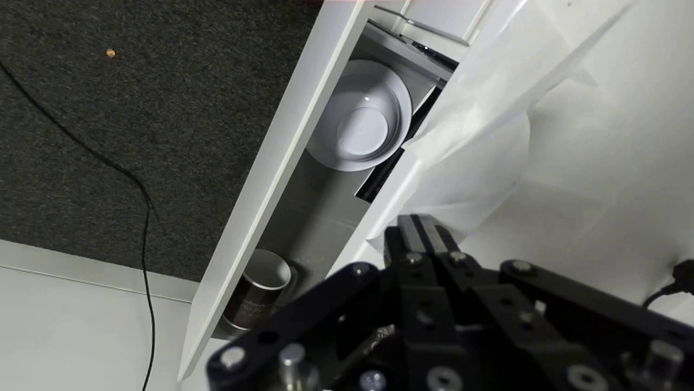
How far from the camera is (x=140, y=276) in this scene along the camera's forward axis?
145.3cm

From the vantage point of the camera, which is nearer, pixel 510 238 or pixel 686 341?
pixel 686 341

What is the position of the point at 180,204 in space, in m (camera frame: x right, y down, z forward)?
(-0.583, 0.034, 1.343)

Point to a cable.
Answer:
(149,209)

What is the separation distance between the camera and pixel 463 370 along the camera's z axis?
0.073m

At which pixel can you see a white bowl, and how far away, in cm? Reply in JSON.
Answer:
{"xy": [363, 128], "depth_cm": 49.3}

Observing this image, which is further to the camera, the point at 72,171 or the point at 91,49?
the point at 72,171

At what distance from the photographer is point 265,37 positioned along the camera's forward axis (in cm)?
110.4

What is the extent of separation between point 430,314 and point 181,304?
1.538 metres

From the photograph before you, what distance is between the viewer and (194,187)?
131.7cm

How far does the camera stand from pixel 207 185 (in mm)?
1323

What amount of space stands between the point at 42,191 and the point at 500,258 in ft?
4.665

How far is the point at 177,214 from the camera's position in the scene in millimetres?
1363

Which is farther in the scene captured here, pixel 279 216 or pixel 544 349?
pixel 279 216

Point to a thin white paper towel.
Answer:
(477, 174)

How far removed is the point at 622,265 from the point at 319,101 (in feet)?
1.548

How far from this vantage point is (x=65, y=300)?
123.4 cm

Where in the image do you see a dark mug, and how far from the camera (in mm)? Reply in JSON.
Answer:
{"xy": [257, 288], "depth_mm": 562}

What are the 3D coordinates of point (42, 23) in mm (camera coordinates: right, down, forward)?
(-795, -457, 989)

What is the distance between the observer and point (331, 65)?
35.8 centimetres

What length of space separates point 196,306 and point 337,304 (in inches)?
23.82
